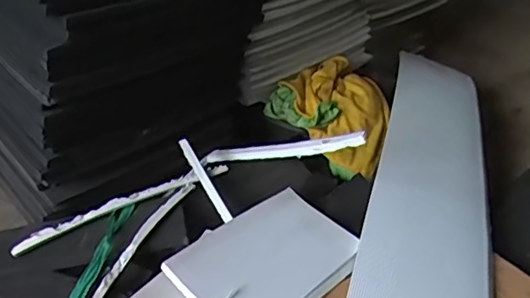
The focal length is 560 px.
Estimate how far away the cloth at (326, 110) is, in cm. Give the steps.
Edge pixels: (276, 86), (374, 173)
Actual size ~ 21.3 cm
Size in the image = sqrt((374 - 276)**2 + (173 - 86)**2) = 131 px
Distance = focal length * actual size / size in the image = 560 * 21.3 / 131 = 91.1 cm
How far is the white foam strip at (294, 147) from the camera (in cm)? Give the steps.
Edge pixels: (203, 160), (366, 139)
Actual size ~ 21.5 cm
Size in the image = sqrt((366 - 203)**2 + (160 - 139)**2) = 164 px
Distance = focal length * actual size / size in the image = 560 * 21.5 / 164 = 73.4 cm
